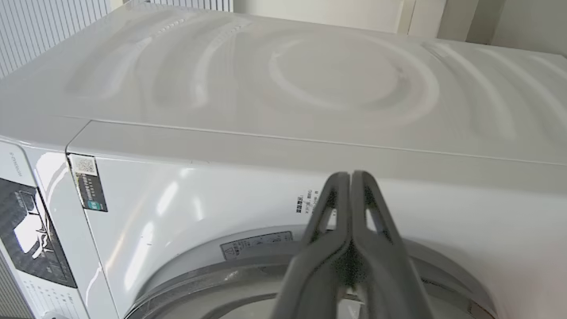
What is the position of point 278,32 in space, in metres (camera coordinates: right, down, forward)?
(-0.009, -0.184, 0.559)

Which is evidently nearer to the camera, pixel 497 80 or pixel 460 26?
pixel 497 80

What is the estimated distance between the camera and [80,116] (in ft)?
1.325

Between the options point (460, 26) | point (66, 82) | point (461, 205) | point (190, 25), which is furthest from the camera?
point (460, 26)

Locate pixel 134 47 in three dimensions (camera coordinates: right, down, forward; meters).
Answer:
(-0.192, -0.146, 0.521)

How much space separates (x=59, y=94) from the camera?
1.413ft

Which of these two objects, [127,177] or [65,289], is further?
[65,289]

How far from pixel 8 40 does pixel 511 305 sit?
56.60 inches

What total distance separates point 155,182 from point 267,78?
16.5 cm

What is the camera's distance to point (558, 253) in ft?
1.225

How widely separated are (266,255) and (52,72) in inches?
12.65

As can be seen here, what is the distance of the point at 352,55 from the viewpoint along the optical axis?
51.2 cm

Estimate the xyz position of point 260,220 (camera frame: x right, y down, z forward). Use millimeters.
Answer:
(-23, 60, 400)

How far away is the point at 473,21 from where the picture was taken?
1019 millimetres

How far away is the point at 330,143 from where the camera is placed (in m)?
0.366

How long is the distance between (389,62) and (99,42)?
1.255ft

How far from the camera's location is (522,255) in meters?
0.381

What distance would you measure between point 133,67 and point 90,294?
27.3cm

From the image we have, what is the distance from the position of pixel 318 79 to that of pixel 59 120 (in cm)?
26.4

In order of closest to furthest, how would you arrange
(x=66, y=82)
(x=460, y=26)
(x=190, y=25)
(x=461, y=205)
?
(x=461, y=205), (x=66, y=82), (x=190, y=25), (x=460, y=26)

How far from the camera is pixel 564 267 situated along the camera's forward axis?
1.262 ft

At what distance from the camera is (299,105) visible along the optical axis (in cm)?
41.1

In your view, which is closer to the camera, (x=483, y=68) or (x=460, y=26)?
(x=483, y=68)
